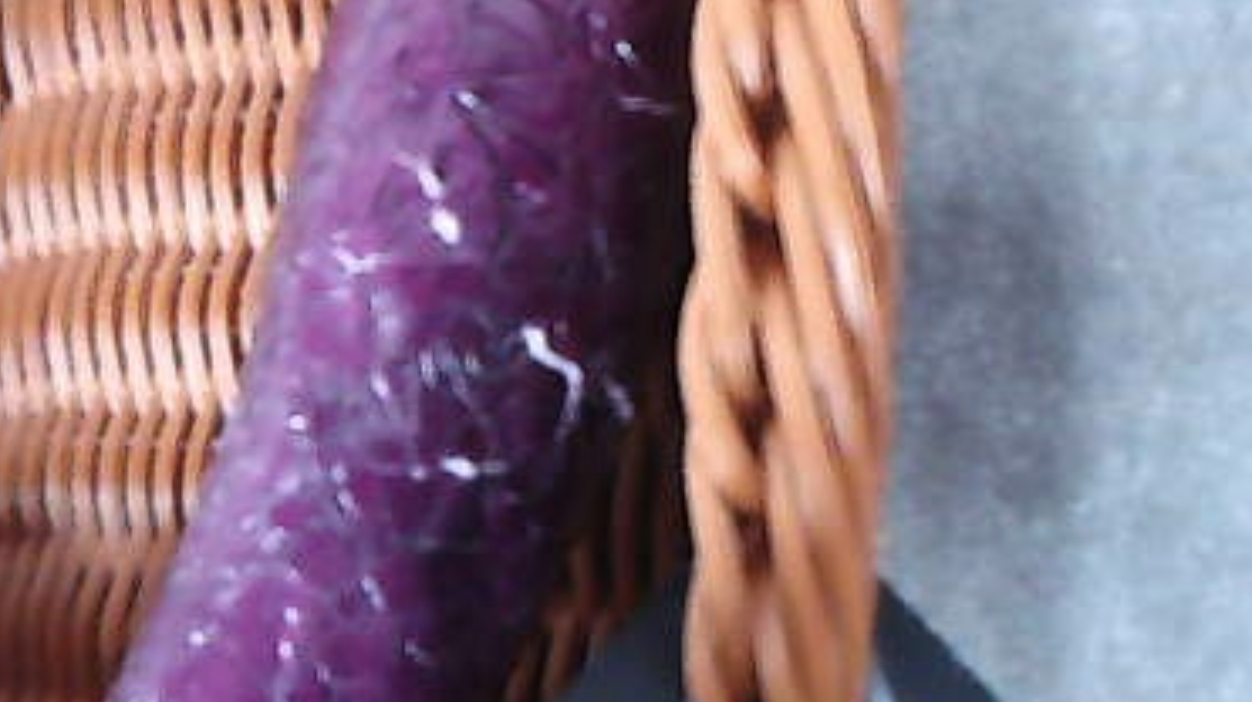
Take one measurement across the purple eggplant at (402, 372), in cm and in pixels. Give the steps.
True size ≈ 3.2 cm
Opposite edges: (256, 321), (616, 448)
Size in pixels = √((616 - 256)² + (448 - 321)²) = 382 px
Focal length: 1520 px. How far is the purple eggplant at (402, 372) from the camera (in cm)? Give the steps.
Distance = focal length · true size / size in pixels = 1520 · 3.2 / 382 = 12.7 cm
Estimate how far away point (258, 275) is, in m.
0.20
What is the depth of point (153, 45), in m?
0.21
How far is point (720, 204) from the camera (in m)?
0.11
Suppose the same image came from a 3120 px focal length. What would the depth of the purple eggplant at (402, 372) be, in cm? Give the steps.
Distance = focal length · true size / size in pixels = 3120 · 3.2 / 382 = 26.1 cm
